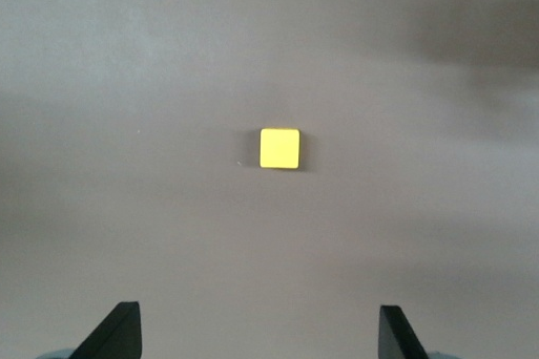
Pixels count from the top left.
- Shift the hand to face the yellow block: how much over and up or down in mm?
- Needs 1 mm to the right and 47 mm up to point at the yellow block.
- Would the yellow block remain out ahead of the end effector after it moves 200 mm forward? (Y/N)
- Y
